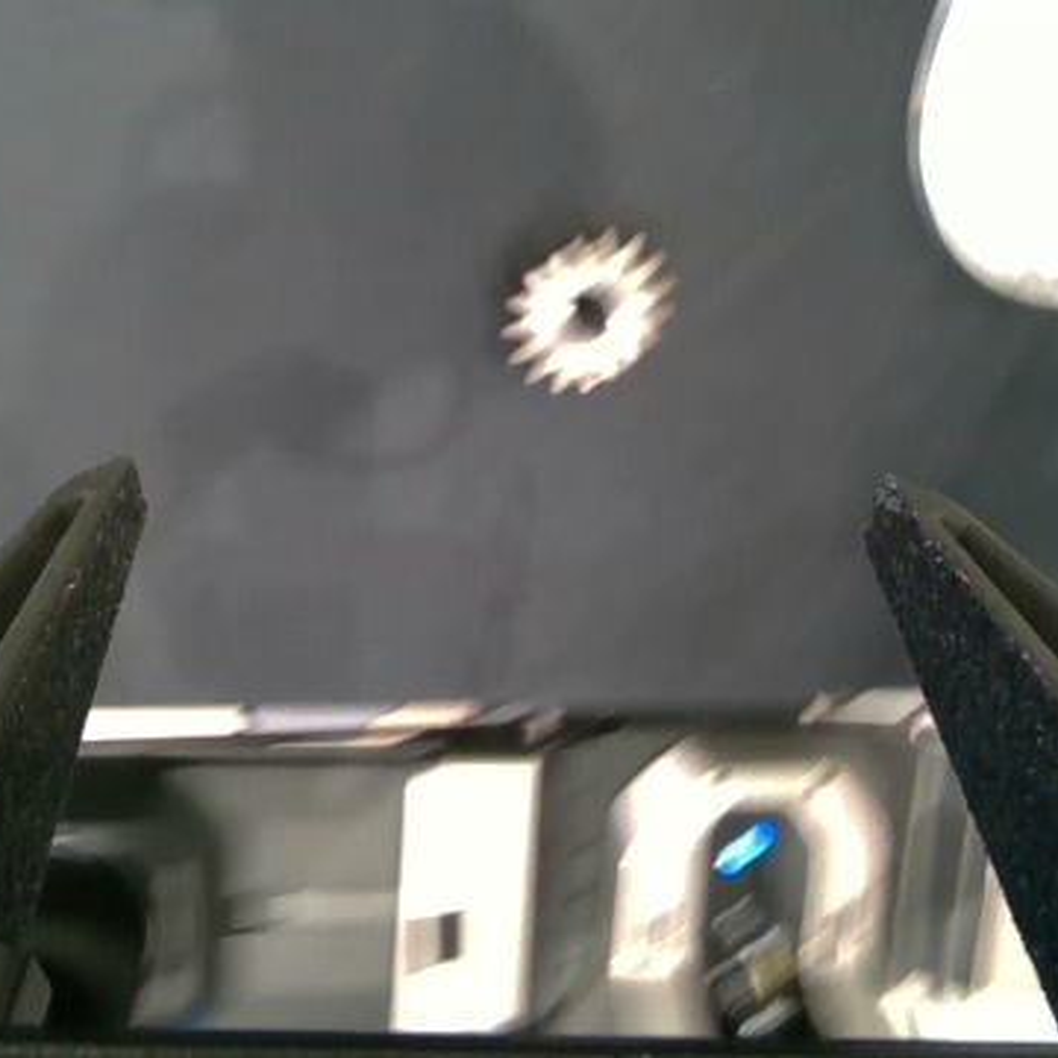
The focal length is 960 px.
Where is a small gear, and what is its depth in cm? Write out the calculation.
Location: (592, 310)
Edge pixels: (529, 369), (641, 257)
Size in the image = √((641 - 529)² + (369 - 257)²) = 158 px
Actual size ≈ 4.2 cm
Distance = focal length × actual size / size in the image = 960 × 4.2 / 158 = 25.5 cm
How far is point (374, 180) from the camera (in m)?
0.26
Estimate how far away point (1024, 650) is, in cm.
8.9
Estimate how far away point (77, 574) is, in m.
0.10
